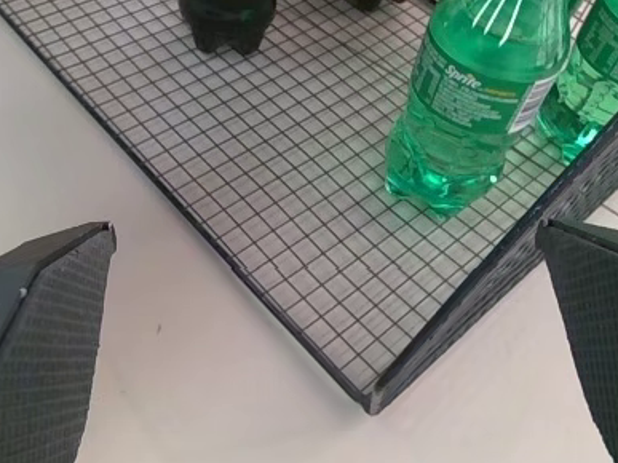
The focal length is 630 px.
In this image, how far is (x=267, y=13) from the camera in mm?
371

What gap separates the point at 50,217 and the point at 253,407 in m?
0.135

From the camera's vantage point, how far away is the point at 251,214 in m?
0.321

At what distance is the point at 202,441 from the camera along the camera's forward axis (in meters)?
0.254

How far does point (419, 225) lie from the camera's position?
1.100 feet

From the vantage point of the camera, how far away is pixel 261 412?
0.867 feet

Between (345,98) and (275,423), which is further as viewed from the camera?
(345,98)

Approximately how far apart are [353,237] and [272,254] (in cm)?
4.4

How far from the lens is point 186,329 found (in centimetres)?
28.0

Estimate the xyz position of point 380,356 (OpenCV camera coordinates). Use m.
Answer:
(0.032, 0.056, 0.288)

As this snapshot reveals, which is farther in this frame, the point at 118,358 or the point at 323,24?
the point at 323,24

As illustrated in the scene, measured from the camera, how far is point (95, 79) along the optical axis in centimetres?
35.9

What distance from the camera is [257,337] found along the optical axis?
0.284 m

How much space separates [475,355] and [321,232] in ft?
0.307

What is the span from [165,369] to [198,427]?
29 millimetres

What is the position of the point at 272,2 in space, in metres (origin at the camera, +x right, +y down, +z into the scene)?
(-0.022, -0.137, 0.370)

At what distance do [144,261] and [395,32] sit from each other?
0.240 meters

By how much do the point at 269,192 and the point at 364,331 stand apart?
89 mm

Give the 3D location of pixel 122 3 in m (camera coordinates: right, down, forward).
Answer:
(-0.123, -0.150, 0.402)

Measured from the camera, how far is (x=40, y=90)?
347 mm

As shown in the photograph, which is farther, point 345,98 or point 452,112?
point 345,98
